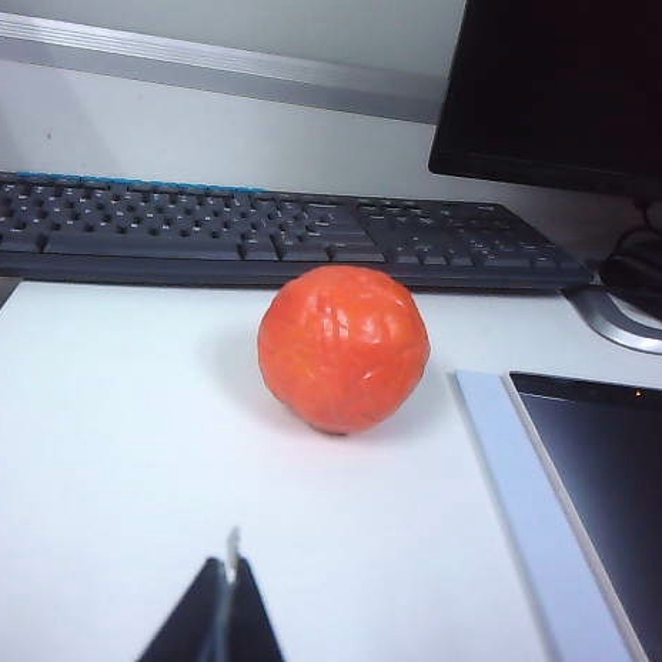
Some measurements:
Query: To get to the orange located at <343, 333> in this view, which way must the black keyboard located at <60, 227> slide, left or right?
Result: right
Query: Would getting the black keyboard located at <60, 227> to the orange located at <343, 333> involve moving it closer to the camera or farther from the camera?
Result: closer
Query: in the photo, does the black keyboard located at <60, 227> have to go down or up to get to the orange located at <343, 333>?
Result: down
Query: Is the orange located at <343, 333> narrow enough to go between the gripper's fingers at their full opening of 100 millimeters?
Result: yes
